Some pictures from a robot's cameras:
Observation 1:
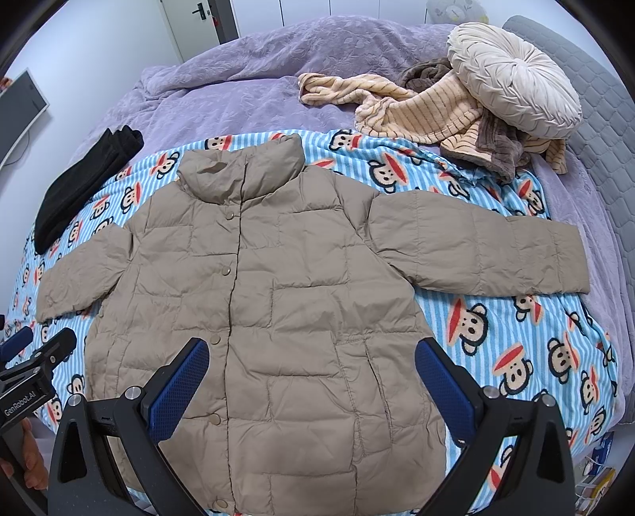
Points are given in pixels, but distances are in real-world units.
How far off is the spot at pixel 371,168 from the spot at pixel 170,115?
around 64.8 centimeters
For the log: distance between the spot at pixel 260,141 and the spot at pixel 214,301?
around 35.0 centimeters
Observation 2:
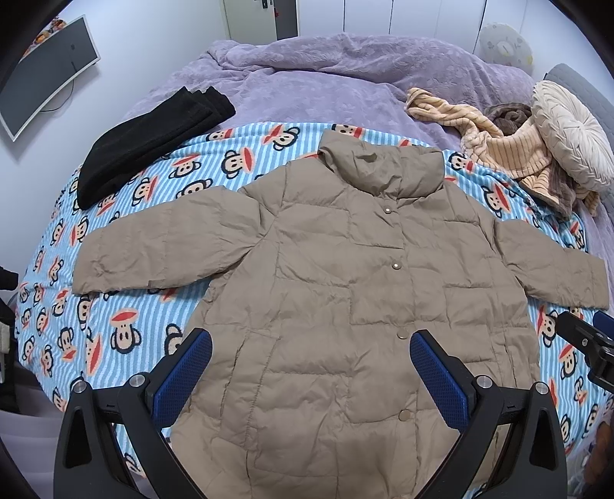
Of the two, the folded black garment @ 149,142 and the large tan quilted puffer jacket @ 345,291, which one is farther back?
the folded black garment
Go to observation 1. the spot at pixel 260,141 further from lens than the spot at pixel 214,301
yes
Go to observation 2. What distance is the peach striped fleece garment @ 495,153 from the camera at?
around 43.8 centimeters
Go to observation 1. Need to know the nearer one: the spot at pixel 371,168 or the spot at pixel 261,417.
the spot at pixel 261,417
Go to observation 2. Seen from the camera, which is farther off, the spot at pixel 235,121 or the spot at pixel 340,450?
the spot at pixel 235,121
